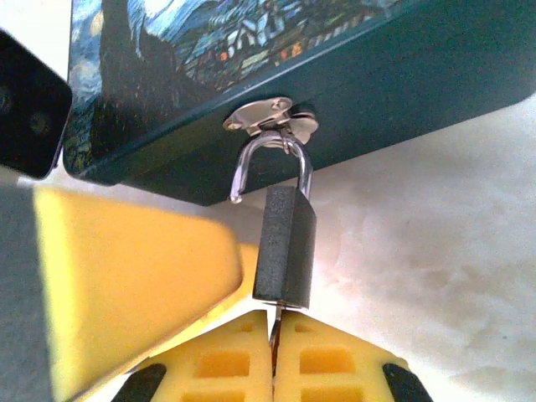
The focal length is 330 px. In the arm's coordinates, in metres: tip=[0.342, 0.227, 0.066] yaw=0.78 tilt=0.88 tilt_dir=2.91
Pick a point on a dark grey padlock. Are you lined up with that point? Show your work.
Dark grey padlock: at (283, 275)
Where the gripper would land, going straight down: (270, 329)
Offset right in the picture ≈ 0.013 m
Offset up in the picture ≈ 0.014 m
Picture right, in the arm's axes = (cos(yaw), sin(yaw)) = (cos(0.78), sin(0.78)) = (0.711, 0.703)
Picture up, in the arm's axes = (-sin(yaw), cos(yaw)) = (-0.703, 0.711)
Move = offset right × picture right + offset up × picture up = 0.013 × (0.711, 0.703) + 0.014 × (-0.703, 0.711) = (-0.001, 0.019) m
Target = tip + move = (0.342, 0.227) + (-0.001, 0.019) = (0.341, 0.246) m
Distance to move = √((-0.001)² + 0.019²) = 0.019 m
Lined up (within 0.02 m)? 0.019 < 0.02, so yes
